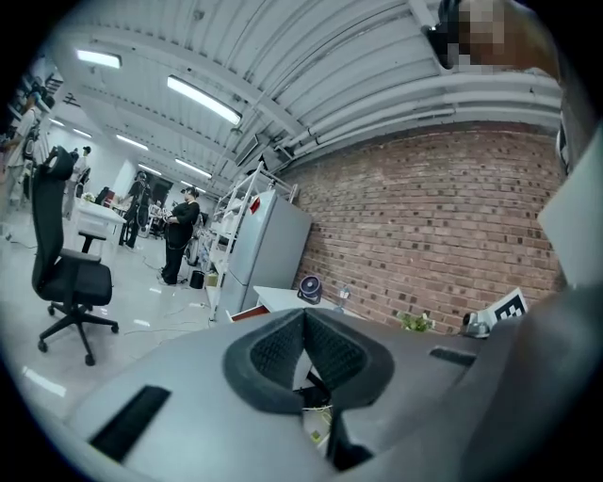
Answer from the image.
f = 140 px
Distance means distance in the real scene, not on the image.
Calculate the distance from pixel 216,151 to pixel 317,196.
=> Around 276 cm
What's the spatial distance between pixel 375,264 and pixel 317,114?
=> Around 200 cm
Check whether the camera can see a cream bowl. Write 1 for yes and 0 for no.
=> 0
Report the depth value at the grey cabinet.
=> Around 119 cm
